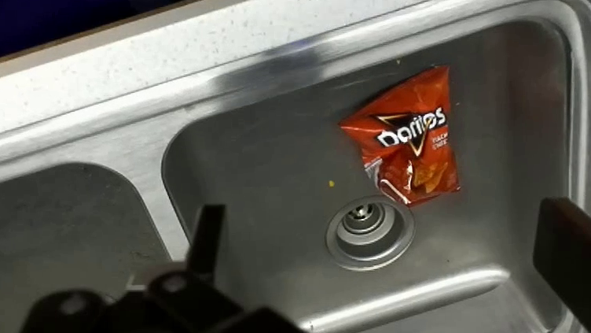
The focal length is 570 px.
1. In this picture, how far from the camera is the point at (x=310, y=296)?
0.763m
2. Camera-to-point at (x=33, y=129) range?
0.427m
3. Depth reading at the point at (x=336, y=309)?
0.778m
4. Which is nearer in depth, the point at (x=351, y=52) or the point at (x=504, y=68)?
the point at (x=351, y=52)
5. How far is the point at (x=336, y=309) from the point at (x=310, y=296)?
0.043m
